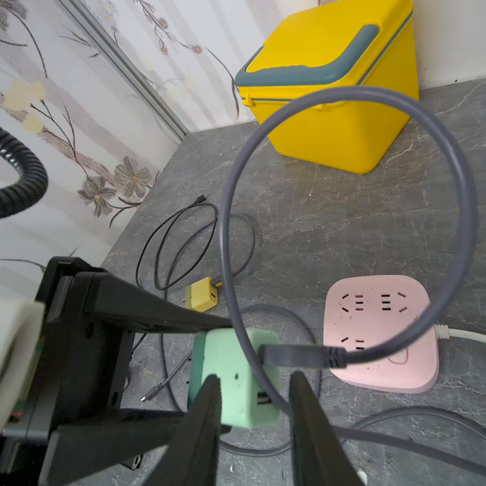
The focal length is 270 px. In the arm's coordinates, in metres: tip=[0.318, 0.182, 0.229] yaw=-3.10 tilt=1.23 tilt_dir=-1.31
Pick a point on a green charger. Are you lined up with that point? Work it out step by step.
Green charger: pixel (250, 410)
Going straight down, the gripper lands at: (383, 449)
Error right in the image: about -0.016 m
Error up in the image: about 0.000 m
Image right, in the arm's axes = (cos(yaw), sin(yaw)) = (cos(-3.10), sin(-3.10)) = (-0.999, -0.042)
Image up, in the arm's axes = (-sin(yaw), cos(yaw)) = (0.042, -0.999)
Move = error right * image right + error up * image up = -0.016 * (-0.999, -0.042) + 0.000 * (0.042, -0.999) = (0.016, 0.001) m
Target = tip + move = (0.318, 0.182) + (0.016, 0.001) = (0.334, 0.183) m
Distance to move = sqrt(0.016^2 + 0.001^2) = 0.016 m
Lined up (within 0.02 m)? 0.016 < 0.02, so yes
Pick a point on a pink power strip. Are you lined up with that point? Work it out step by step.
Pink power strip: pixel (372, 304)
Going straight down, the gripper lands at: (383, 449)
Error right in the image: about 0.027 m (measured parallel to the ground, though from here the point appears left of the landing spot)
Error up in the image: about 0.104 m
Image right, in the arm's axes = (cos(yaw), sin(yaw)) = (cos(-3.10), sin(-3.10)) = (-0.999, -0.042)
Image up, in the arm's axes = (-sin(yaw), cos(yaw)) = (0.042, -0.999)
Move = error right * image right + error up * image up = 0.027 * (-0.999, -0.042) + 0.104 * (0.042, -0.999) = (-0.023, -0.105) m
Target = tip + move = (0.318, 0.182) + (-0.023, -0.105) = (0.295, 0.077) m
Distance to move = sqrt((-0.023)^2 + (-0.105)^2) = 0.107 m
Lined up (within 0.02 m)? 0.107 >= 0.02, so no
